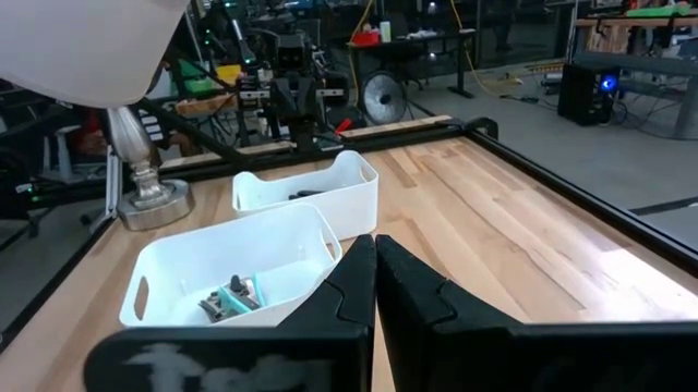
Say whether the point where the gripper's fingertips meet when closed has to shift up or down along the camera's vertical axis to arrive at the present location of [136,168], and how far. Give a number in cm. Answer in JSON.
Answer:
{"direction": "up", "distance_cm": 6.1}

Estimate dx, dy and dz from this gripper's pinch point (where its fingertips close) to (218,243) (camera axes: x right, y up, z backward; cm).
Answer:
(-16.0, -3.9, -30.1)

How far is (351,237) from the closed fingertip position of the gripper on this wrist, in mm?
402

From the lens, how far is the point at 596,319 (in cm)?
32.8

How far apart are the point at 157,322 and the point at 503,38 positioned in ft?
17.753

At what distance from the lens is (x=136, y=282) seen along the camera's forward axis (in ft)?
1.119

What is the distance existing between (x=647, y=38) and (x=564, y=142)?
1138 mm

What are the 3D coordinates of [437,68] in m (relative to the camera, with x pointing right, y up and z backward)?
(1.141, 1.595, -4.491)

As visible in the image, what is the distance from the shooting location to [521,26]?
15.333ft

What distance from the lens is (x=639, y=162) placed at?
93.71 inches

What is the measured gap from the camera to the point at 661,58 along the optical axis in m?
2.720

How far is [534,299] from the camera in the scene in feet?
1.174

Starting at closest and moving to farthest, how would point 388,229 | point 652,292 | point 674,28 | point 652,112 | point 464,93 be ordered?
point 652,292 → point 388,229 → point 674,28 → point 652,112 → point 464,93

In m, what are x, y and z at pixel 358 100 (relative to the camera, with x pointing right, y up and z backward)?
(0.100, 0.896, -3.423)

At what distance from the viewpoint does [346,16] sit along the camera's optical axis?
3914 mm

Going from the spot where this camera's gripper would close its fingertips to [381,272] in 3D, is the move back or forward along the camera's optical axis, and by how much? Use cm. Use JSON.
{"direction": "back", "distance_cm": 2.0}

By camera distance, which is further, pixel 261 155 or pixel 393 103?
pixel 393 103

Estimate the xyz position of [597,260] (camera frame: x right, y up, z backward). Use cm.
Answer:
(28.1, -7.6, -39.7)

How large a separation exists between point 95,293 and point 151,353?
52.5cm

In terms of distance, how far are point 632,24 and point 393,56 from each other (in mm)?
2165

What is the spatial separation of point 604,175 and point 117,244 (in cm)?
267.6

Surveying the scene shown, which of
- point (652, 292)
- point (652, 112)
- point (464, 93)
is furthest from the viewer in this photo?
point (464, 93)

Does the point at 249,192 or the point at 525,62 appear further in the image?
the point at 525,62

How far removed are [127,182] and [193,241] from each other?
39.6cm

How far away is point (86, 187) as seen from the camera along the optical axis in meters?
0.739

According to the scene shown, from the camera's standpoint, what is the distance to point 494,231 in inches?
18.56

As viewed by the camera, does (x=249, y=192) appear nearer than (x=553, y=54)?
Yes
